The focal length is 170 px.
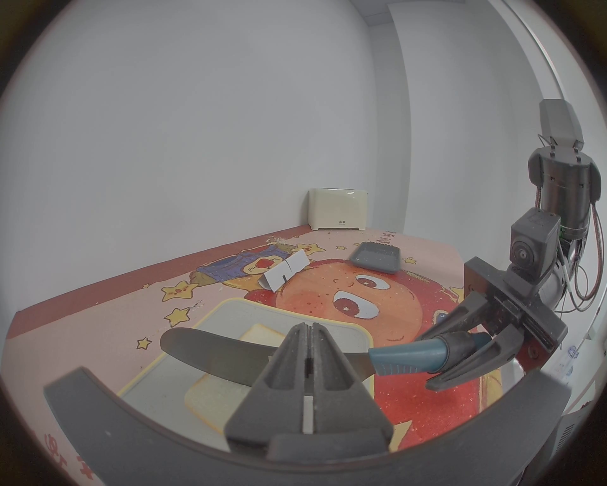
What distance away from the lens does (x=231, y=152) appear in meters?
0.402

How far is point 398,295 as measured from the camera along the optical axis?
23.8 cm

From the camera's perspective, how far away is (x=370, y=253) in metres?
0.403

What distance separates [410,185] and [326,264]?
114.1 centimetres

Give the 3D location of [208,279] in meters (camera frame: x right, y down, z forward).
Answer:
(-0.174, 0.067, 0.272)

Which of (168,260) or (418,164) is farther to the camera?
(418,164)

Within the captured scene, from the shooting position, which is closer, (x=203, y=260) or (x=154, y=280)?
(x=154, y=280)

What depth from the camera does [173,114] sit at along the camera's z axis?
256 millimetres

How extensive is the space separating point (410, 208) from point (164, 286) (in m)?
1.417

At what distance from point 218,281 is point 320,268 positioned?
7.69 inches

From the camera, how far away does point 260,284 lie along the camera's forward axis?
0.845ft

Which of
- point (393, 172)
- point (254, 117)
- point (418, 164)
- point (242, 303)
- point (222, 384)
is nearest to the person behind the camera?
point (222, 384)

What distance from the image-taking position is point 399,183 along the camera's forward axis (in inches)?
47.31

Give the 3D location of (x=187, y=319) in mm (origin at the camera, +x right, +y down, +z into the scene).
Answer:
(-152, 100, 175)

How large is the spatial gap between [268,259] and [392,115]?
5.056 feet

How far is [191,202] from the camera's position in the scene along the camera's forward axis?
13.93 inches

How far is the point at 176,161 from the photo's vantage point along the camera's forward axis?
0.299 meters
